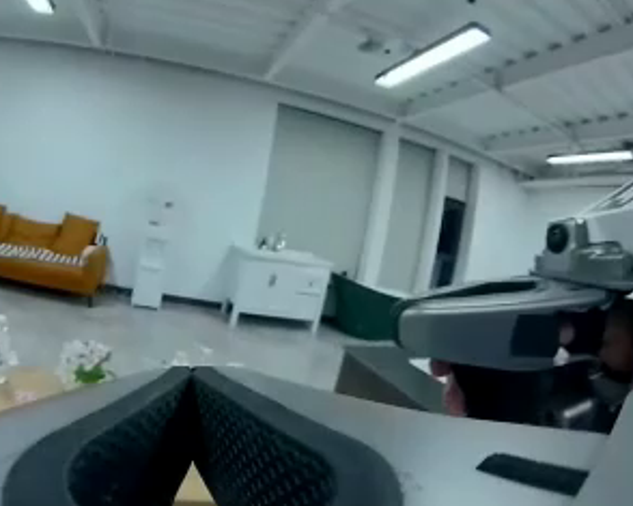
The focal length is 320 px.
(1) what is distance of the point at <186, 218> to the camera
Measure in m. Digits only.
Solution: 3.320
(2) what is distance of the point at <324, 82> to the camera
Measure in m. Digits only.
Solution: 3.652
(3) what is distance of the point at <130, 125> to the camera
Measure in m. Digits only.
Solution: 2.880
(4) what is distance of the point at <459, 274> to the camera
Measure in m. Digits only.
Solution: 5.372
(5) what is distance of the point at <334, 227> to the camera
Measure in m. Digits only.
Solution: 4.291
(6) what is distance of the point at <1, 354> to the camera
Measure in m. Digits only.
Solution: 0.652
